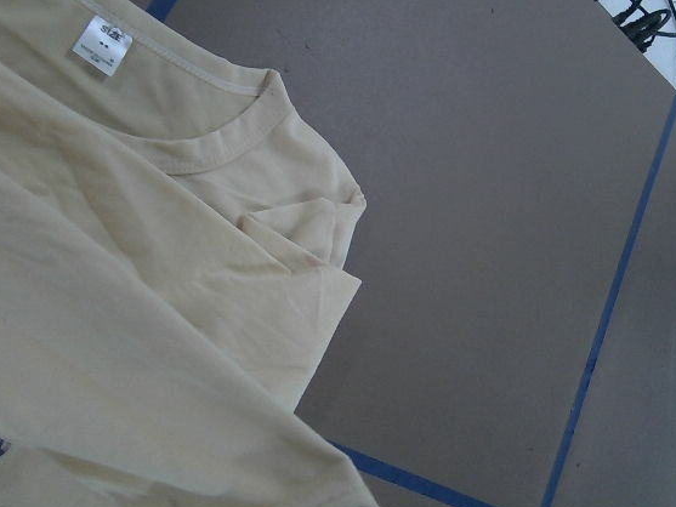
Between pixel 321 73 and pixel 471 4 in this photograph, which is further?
pixel 471 4

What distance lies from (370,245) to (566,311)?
0.186 metres

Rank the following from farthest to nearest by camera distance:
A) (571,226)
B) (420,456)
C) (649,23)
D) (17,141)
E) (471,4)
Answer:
(649,23) > (571,226) > (471,4) > (420,456) > (17,141)

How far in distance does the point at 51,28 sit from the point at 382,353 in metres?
0.254

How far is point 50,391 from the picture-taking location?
0.205m

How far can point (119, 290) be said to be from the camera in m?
0.207

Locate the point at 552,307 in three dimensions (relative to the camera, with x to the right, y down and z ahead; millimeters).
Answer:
(165, 41, 433)

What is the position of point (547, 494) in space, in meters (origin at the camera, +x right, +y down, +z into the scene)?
(0.158, 0.182, 0.427)

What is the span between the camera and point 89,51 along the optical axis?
0.273m

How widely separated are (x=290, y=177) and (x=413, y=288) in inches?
4.39

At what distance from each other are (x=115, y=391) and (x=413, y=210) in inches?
8.82

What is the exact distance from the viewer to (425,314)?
37.5 cm

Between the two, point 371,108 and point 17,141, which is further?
point 371,108

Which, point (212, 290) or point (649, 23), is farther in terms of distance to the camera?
point (649, 23)

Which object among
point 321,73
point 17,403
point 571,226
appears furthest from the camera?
point 571,226

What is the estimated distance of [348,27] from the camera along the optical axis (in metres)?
0.349

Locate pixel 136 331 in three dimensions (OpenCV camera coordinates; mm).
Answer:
(-73, 28, 205)

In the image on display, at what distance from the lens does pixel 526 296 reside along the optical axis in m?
0.419

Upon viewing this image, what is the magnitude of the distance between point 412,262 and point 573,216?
161 millimetres

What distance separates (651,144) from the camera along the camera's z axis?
0.494 m

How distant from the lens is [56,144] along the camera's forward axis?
0.264 m

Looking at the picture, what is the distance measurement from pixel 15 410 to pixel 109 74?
16.2cm

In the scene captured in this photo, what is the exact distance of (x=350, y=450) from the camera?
1.134ft
